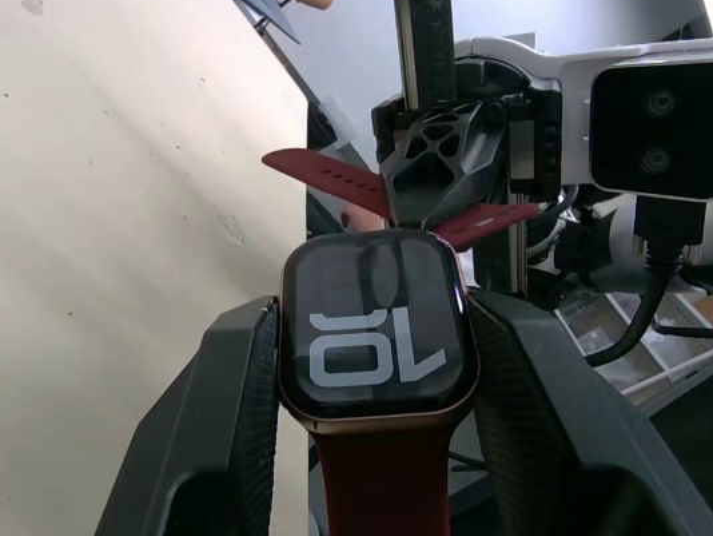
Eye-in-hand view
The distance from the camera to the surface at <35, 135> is 205mm.
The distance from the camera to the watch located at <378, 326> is 91mm.
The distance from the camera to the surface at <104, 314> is 188mm.
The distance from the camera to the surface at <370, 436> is 88mm.
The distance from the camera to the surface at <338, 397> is 83mm.
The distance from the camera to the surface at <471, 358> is 87mm.
